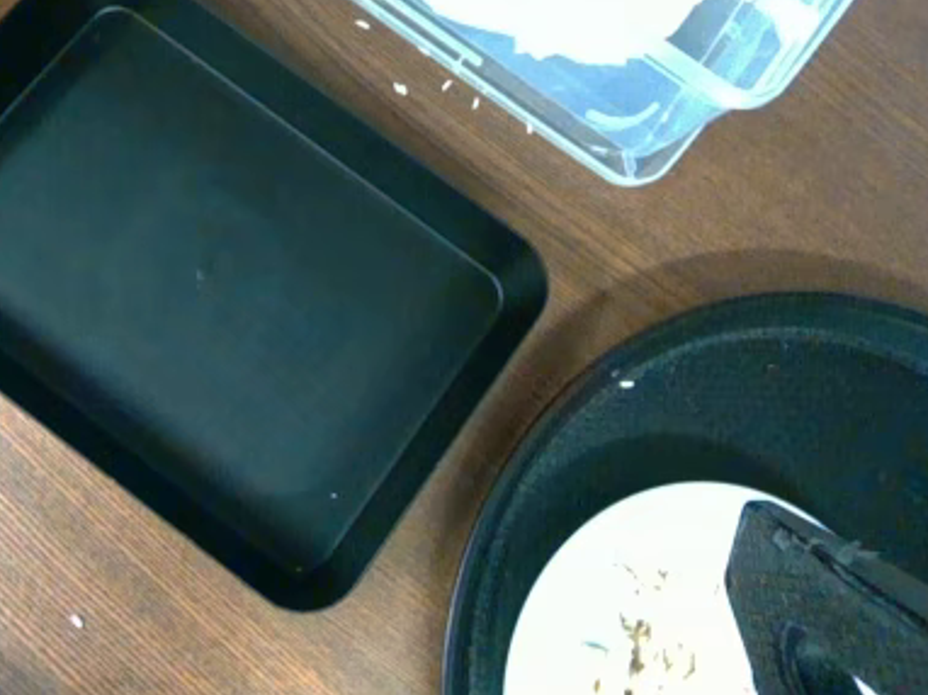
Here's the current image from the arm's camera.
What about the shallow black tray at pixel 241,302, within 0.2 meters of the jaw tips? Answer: No.
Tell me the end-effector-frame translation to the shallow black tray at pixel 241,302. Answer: Left 0.053 meters; down 0.107 meters; forward 0.258 meters.
